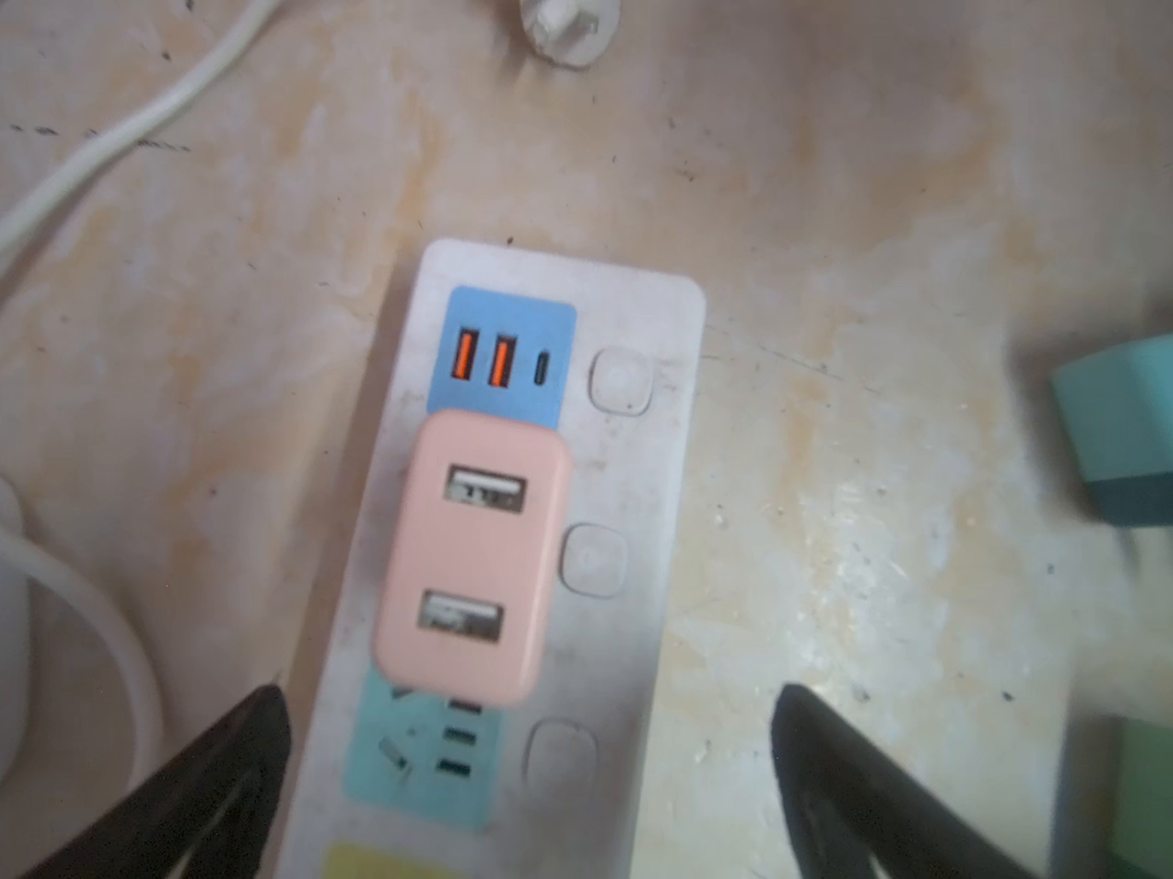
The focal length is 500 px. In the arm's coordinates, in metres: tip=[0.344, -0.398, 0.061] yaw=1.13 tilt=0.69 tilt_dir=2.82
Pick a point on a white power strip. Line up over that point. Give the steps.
White power strip: at (438, 789)
Where the gripper would land: (534, 691)
Offset right in the picture ~ -0.022 m
Offset up in the picture ~ -0.019 m
Picture right, in the arm's axes = (cos(yaw), sin(yaw)) = (cos(1.13), sin(1.13)) = (0.427, 0.904)
Picture up, in the arm's axes = (-sin(yaw), cos(yaw)) = (-0.904, 0.427)
Move = offset right * picture right + offset up * picture up = -0.022 * (0.427, 0.904) + (-0.019) * (-0.904, 0.427) = (0.008, -0.028) m
Target = tip + move = (0.344, -0.398) + (0.008, -0.028) = (0.352, -0.426) m
Length of the move = sqrt(0.008**2 + (-0.028)**2) = 0.029 m
Lined up before moving (within 0.02 m)? 0.029 >= 0.02, so no
